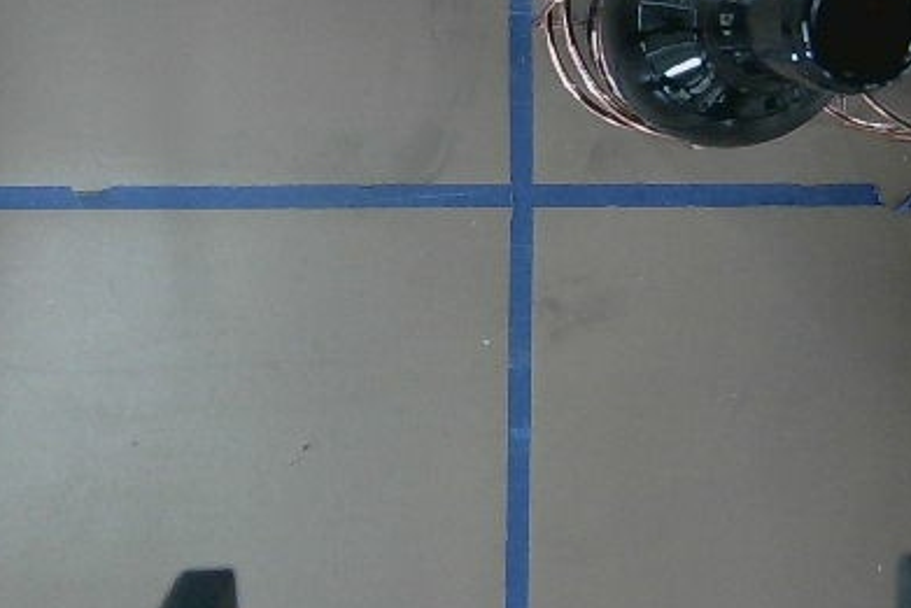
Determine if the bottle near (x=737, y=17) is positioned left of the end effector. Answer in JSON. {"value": false}
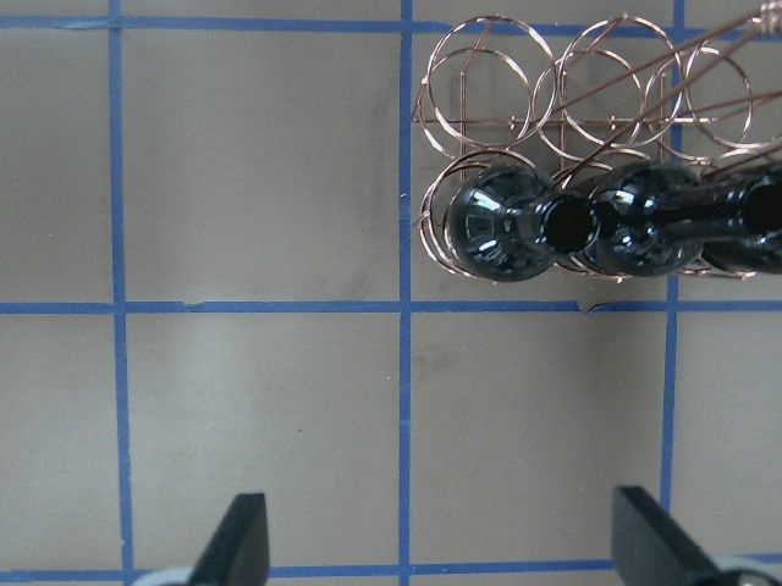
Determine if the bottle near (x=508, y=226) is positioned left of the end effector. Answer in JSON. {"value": false}
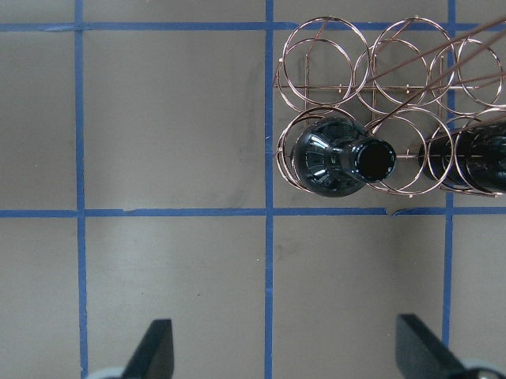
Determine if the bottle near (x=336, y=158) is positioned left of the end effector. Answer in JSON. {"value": false}
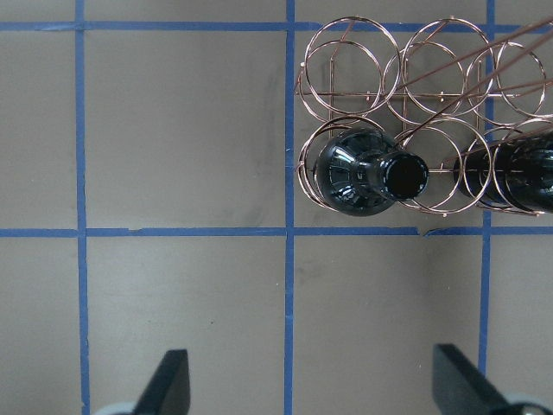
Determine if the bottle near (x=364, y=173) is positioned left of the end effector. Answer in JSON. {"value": false}
